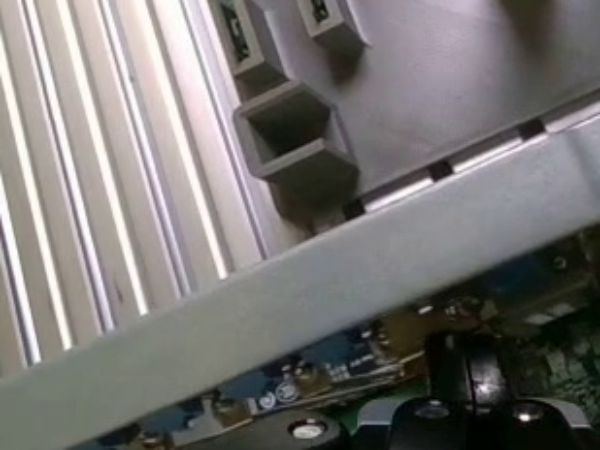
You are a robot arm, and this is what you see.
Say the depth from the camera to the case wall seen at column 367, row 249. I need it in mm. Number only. 127
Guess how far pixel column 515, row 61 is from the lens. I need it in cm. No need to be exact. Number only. 29
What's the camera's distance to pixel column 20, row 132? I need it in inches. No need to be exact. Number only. 15
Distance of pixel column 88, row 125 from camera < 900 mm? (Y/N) Y
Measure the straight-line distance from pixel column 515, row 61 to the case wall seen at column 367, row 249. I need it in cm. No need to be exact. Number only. 19
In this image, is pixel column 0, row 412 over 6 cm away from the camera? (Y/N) Y
